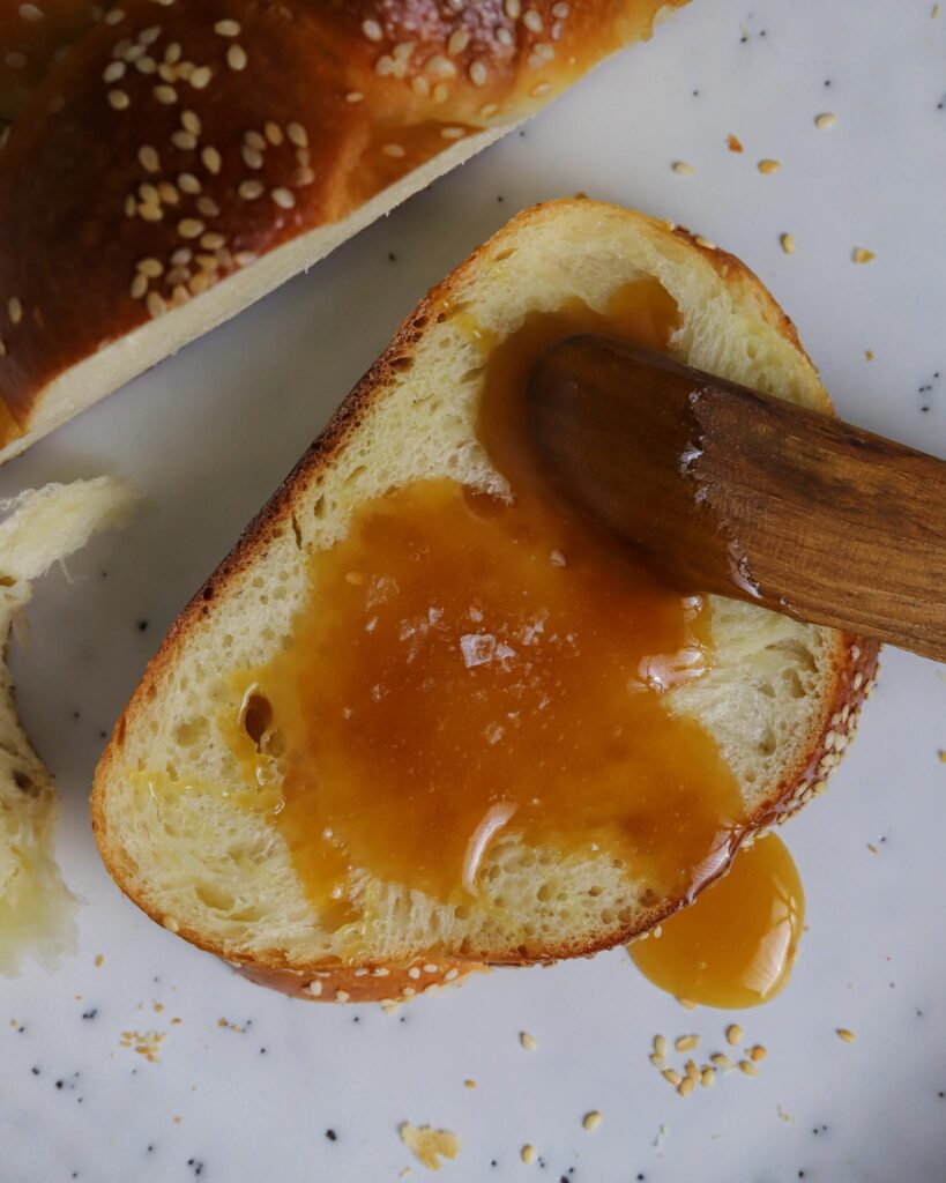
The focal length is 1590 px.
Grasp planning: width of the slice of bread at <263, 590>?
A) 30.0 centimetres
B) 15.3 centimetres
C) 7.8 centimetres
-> C)
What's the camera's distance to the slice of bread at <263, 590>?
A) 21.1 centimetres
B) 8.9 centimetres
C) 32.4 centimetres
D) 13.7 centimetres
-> A)
